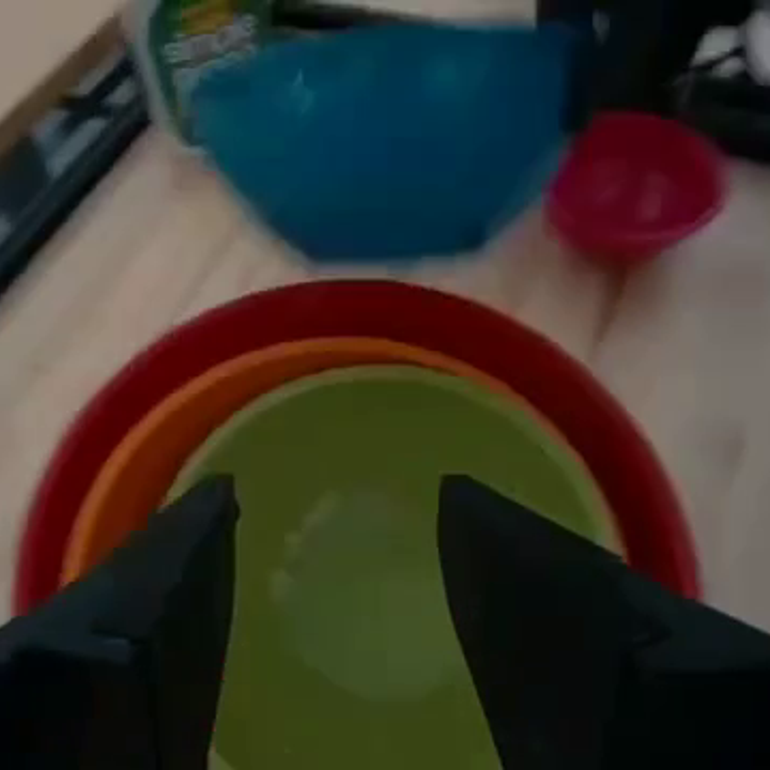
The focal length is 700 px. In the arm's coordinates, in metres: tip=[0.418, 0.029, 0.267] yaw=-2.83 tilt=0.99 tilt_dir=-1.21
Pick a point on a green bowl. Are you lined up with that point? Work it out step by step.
Green bowl: pixel (349, 691)
Where the gripper would land if it went straight down: (359, 746)
Gap right in the picture ≈ -0.003 m
Gap up in the picture ≈ 0.024 m
Picture right, in the arm's axes = (cos(yaw), sin(yaw)) = (cos(-2.83), sin(-2.83)) = (-0.952, -0.307)
Picture up, in the arm's axes = (-sin(yaw), cos(yaw)) = (0.307, -0.952)
Move = gap right × picture right + gap up × picture up = -0.003 × (-0.952, -0.307) + 0.024 × (0.307, -0.952) = (0.010, -0.022) m
New position = tip + move = (0.418, 0.029) + (0.010, -0.022) = (0.428, 0.007) m
Distance to move = √(0.010² + (-0.022)²) = 0.024 m
Lined up (within 0.02 m)? 0.024 ≥ 0.02, so no
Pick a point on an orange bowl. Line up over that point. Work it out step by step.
Orange bowl: pixel (135, 480)
Where the gripper would land if it went straight down: (359, 746)
Gap right in the picture ≈ -0.092 m
Gap up in the picture ≈ 0.102 m
Picture right, in the arm's axes = (cos(yaw), sin(yaw)) = (cos(-2.83), sin(-2.83)) = (-0.952, -0.307)
Picture up, in the arm's axes = (-sin(yaw), cos(yaw)) = (0.307, -0.952)
Move = gap right × picture right + gap up × picture up = -0.092 × (-0.952, -0.307) + 0.102 × (0.307, -0.952) = (0.119, -0.069) m
New position = tip + move = (0.418, 0.029) + (0.119, -0.069) = (0.537, -0.040) m
Distance to move = √(0.119² + (-0.069)²) = 0.138 m
Lined up to begin with (within 0.02 m)? 0.138 ≥ 0.02, so no
